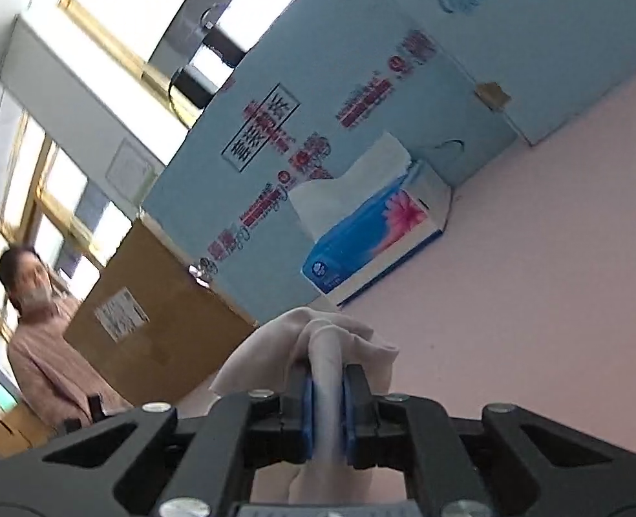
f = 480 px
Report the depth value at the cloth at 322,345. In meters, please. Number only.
0.139
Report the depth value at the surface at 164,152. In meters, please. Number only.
2.331
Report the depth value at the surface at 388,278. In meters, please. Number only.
0.476
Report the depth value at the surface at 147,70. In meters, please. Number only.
2.607
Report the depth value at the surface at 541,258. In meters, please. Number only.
0.264
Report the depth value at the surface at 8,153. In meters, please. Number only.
3.029
